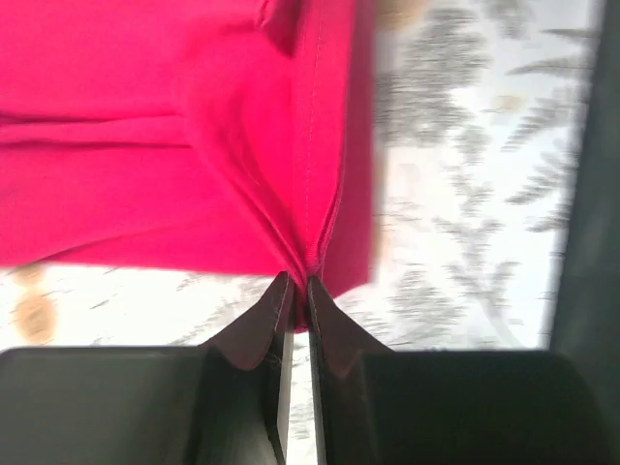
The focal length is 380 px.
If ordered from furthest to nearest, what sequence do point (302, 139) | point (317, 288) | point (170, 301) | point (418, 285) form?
point (170, 301) → point (418, 285) → point (302, 139) → point (317, 288)

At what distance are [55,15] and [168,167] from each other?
0.444 ft

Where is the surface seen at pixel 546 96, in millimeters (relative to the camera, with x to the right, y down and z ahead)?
(135, -77, 208)

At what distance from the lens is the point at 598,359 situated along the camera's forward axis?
205 mm

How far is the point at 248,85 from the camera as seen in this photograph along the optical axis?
0.724ft

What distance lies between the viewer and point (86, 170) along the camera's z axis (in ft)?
0.820

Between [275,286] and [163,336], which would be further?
[163,336]

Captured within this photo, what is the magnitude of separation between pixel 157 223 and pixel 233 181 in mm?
62

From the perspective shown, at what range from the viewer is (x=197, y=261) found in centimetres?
24.6

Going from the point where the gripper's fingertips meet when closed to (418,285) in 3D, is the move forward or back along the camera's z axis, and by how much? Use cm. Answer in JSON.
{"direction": "forward", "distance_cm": 7.3}

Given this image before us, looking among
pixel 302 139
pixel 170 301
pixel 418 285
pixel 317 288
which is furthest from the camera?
pixel 170 301

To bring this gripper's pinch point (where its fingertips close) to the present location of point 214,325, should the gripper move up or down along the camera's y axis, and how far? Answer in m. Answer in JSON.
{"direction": "down", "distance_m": 0.041}

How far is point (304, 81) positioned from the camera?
199 mm

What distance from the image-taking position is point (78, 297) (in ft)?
0.876

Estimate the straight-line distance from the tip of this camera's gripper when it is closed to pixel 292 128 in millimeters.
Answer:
105

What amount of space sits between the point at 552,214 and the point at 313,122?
0.142 metres

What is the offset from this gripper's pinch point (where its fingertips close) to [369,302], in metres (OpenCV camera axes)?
(0.042, 0.022, 0.079)

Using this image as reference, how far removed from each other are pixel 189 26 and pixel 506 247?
0.231 m

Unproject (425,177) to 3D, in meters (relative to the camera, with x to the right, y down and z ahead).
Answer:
(0.072, -0.034, 0.221)

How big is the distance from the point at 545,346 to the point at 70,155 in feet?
1.039

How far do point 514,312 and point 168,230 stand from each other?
21.6 cm

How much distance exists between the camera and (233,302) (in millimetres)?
245

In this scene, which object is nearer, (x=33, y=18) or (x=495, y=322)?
(x=495, y=322)

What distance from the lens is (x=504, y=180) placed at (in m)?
0.213

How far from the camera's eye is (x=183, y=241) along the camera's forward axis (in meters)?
0.246

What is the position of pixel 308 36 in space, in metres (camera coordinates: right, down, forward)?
(0.003, -0.107, 0.202)

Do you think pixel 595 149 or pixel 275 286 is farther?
pixel 595 149
